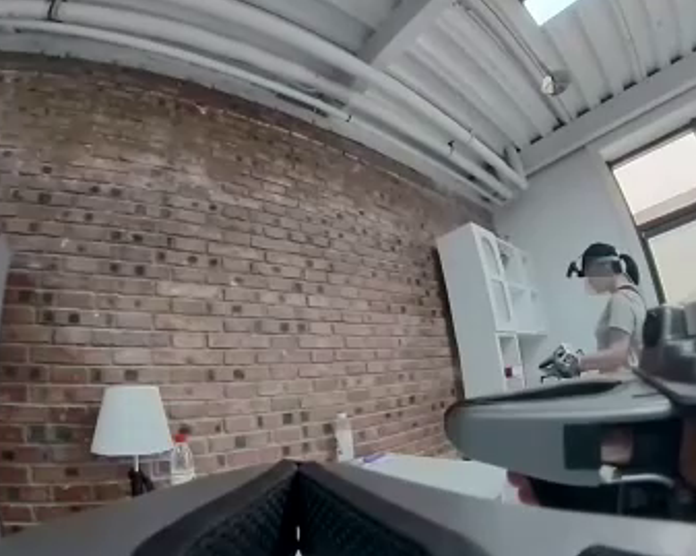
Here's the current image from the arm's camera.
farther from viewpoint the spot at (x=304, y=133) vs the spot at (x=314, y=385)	The spot at (x=304, y=133).
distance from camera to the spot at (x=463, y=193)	2.7 m.
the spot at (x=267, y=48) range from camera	1.4 m.
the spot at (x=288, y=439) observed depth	1.0 m.
